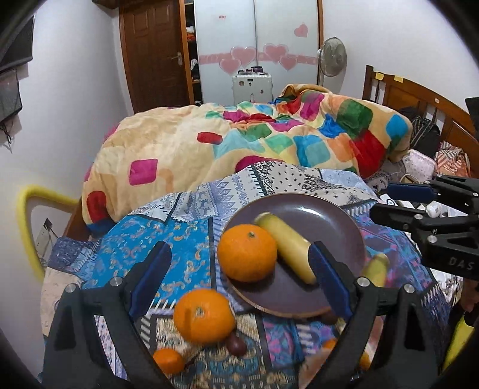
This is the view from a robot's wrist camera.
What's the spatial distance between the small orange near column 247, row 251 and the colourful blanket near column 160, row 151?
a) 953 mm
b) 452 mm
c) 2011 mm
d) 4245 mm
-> b
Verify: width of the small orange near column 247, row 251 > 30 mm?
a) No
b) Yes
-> b
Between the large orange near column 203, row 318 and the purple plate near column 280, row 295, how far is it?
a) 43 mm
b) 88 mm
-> b
